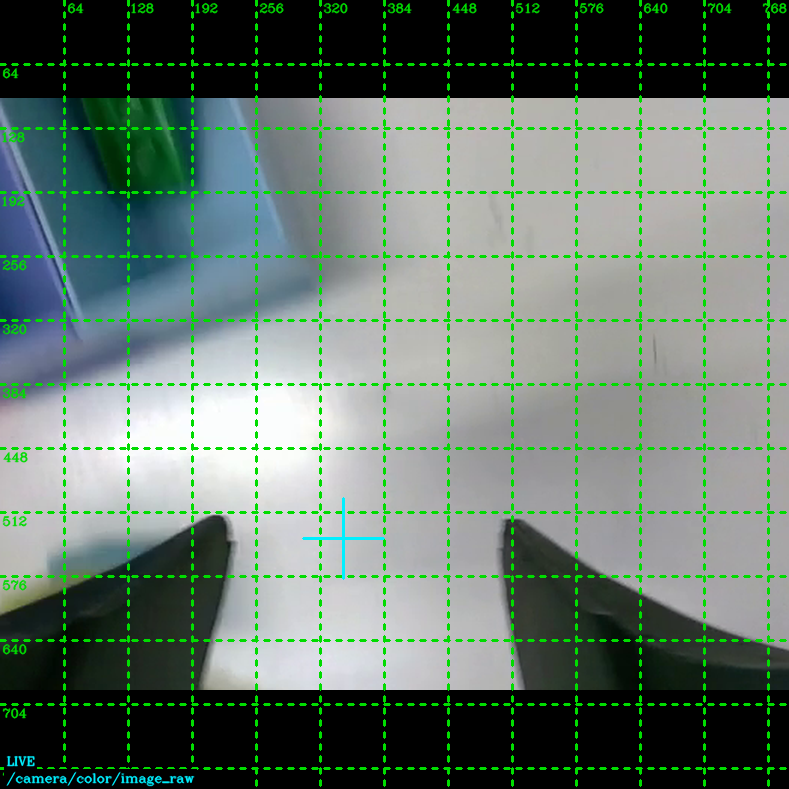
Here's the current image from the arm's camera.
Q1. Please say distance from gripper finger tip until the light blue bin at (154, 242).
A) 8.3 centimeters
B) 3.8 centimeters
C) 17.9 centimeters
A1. C) 17.9 centimeters

